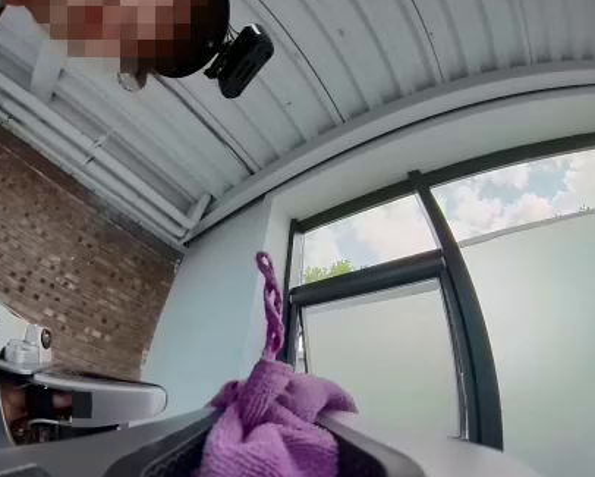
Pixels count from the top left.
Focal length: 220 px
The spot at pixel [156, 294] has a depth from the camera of 1.6 m.
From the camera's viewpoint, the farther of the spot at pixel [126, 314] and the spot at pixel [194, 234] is the spot at pixel [194, 234].
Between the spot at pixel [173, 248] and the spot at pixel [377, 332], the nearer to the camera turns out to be the spot at pixel [377, 332].
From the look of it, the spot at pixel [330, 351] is 1.1 m from the camera.
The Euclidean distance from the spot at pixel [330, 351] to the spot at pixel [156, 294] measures 1.5 m.
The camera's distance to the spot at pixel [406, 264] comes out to 1.0 m.
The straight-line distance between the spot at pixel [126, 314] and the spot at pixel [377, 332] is 1.8 m.
